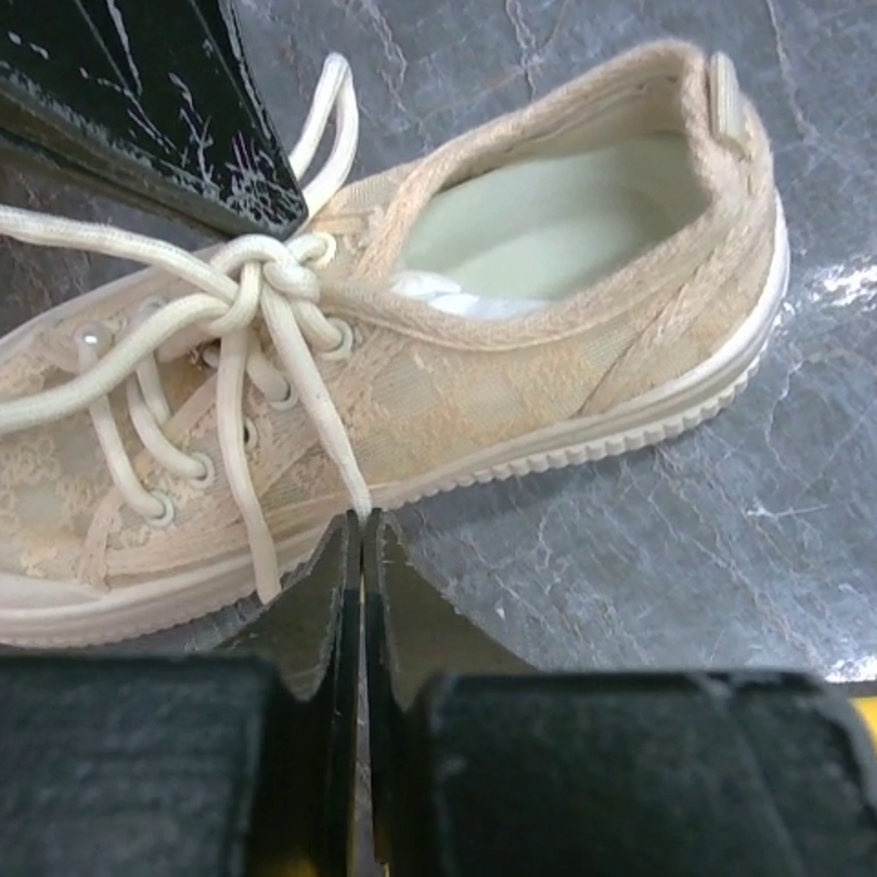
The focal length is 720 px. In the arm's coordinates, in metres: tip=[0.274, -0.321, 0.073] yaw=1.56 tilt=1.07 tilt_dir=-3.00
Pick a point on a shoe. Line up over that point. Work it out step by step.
Shoe: pixel (470, 265)
Going straight down, the gripper lands at: (427, 539)
Error right in the picture ≈ 0.020 m
Error up in the picture ≈ 0.063 m
Picture right, in the arm's axes = (cos(yaw), sin(yaw)) = (cos(1.56), sin(1.56)) = (0.011, 1.000)
Picture up, in the arm's axes = (-sin(yaw), cos(yaw)) = (-1.000, 0.011)
Move = error right × picture right + error up × picture up = 0.020 × (0.011, 1.000) + 0.063 × (-1.000, 0.011) = (-0.063, 0.021) m
Target = tip + move = (0.274, -0.321) + (-0.063, 0.021) = (0.211, -0.300) m
Length of the move = √((-0.063)² + 0.021²) = 0.066 m
Lined up already (within 0.02 m)? 0.066 ≥ 0.02, so no
